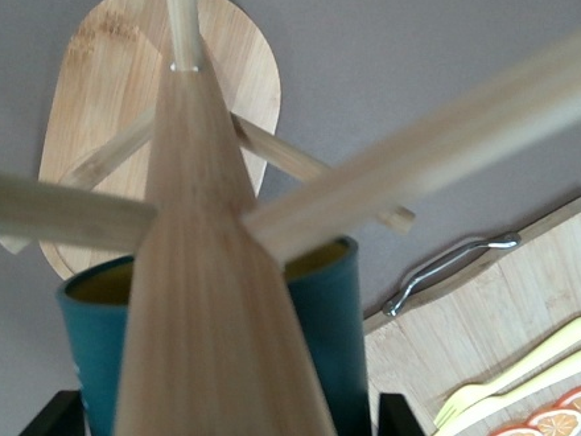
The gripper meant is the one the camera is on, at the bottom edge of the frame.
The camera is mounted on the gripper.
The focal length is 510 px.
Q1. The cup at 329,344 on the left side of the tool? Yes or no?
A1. No

